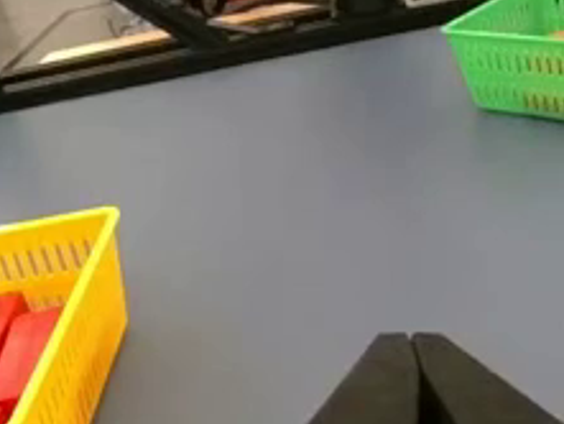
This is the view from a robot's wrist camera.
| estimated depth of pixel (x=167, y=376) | 35.0 cm |
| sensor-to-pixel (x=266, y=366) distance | 33.9 cm |
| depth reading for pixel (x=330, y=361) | 33.3 cm |
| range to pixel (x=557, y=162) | 43.4 cm |
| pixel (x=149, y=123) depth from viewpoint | 63.6 cm |
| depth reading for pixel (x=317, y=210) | 45.1 cm |
